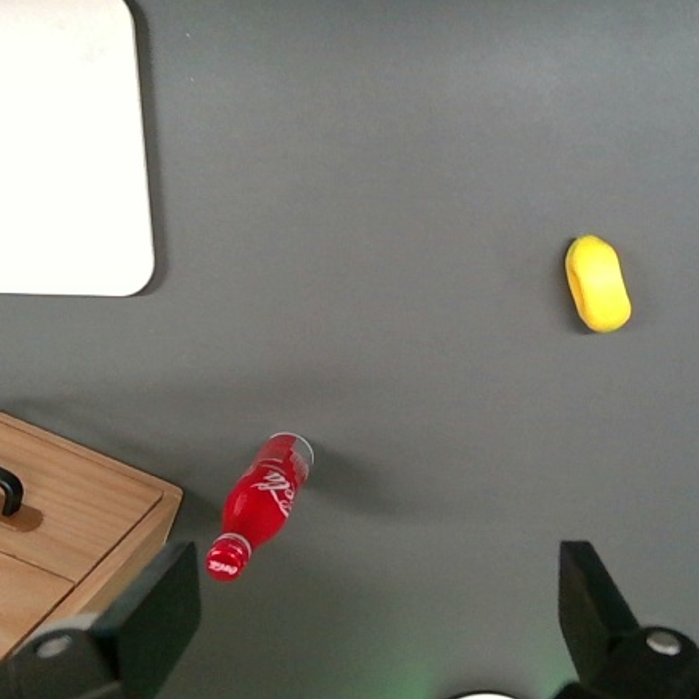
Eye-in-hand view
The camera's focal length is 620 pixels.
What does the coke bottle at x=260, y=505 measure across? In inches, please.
2.1 inches
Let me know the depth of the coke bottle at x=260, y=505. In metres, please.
0.493 metres
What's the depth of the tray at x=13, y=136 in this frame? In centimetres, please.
54.3 centimetres
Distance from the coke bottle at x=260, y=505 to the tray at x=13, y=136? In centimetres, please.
39.6 centimetres
